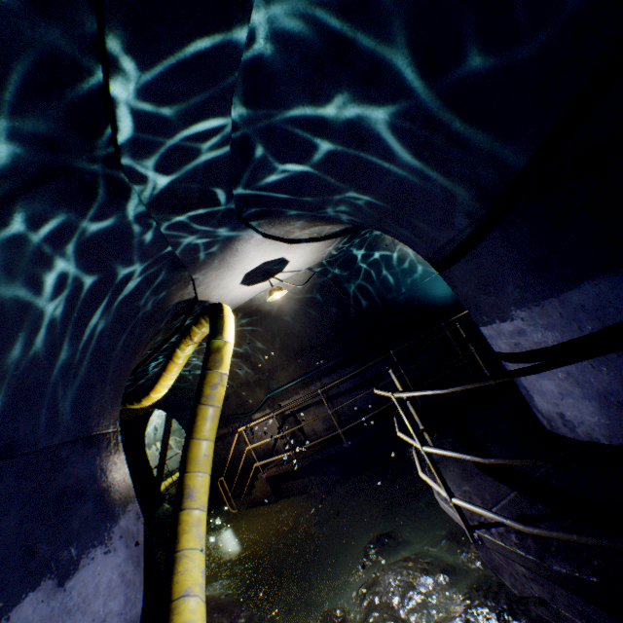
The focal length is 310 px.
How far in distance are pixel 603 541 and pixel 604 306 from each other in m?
1.65

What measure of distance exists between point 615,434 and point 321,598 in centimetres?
401

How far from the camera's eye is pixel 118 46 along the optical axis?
5.48 ft

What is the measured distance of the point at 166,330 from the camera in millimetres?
6312

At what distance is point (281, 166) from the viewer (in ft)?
10.3

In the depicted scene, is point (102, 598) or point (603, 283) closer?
point (603, 283)

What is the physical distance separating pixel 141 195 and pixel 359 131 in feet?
6.44

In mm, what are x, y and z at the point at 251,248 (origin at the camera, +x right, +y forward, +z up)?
(-905, 4711, 950)

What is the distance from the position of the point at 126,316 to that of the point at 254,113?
291 centimetres

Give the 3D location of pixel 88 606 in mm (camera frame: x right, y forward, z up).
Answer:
(-1850, 2580, -2447)

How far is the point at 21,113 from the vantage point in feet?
5.56

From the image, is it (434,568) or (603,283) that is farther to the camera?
(434,568)

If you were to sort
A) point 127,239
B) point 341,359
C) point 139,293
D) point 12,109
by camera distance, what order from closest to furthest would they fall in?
point 12,109 < point 127,239 < point 139,293 < point 341,359

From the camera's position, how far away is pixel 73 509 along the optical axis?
2.86 metres

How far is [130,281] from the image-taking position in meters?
3.70

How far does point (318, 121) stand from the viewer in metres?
2.64

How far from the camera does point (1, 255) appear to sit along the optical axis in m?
2.10

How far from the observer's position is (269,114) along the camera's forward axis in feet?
8.43

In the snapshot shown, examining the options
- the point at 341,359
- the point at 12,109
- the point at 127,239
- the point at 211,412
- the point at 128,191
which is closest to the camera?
the point at 12,109

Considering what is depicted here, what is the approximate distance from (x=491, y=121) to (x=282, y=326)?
6488mm

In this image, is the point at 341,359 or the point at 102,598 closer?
the point at 102,598

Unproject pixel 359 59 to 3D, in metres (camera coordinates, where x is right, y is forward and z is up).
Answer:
(0.34, 2.22, 1.79)

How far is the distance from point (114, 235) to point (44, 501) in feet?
7.79
